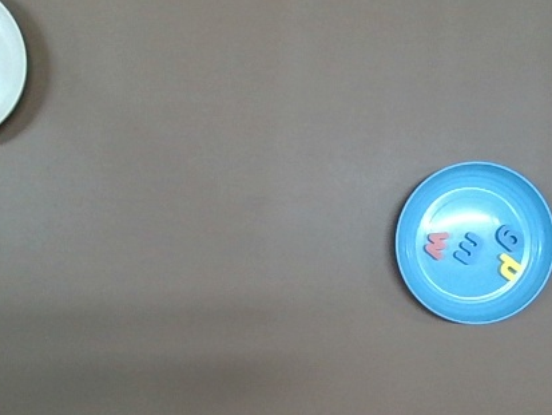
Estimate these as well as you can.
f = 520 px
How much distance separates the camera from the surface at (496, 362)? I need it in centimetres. approx. 61.1 centimetres
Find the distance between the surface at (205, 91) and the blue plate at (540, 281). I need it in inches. approx. 18.6 inches
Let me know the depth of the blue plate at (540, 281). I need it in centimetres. approx. 59.0 centimetres
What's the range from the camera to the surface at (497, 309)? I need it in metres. approx. 0.597 metres
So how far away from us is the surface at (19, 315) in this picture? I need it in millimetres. approx. 668 millimetres
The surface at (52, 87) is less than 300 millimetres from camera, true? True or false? false
